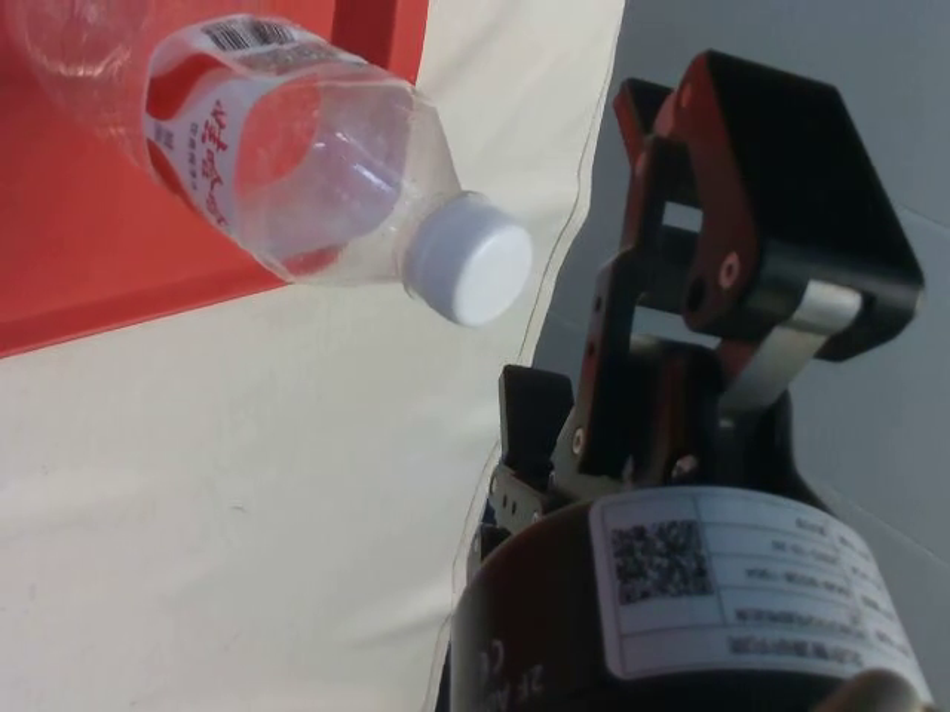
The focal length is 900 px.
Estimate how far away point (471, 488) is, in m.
0.810
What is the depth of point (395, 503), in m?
0.729
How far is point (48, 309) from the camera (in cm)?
41.3
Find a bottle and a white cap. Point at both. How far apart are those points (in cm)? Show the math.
Bottle: at (312, 155), depth ≈ 24.7 cm
White cap: at (469, 251), depth ≈ 23.2 cm
Difference across the image ≈ 5.1 cm
Depth difference = 24.7 − 23.2 = 1.5 cm
Total distance = √(difference across the image² + depth difference²) = √(5.1² + 1.5²) = 5.3 cm
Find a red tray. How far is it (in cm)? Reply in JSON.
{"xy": [104, 252], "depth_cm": 42.0}
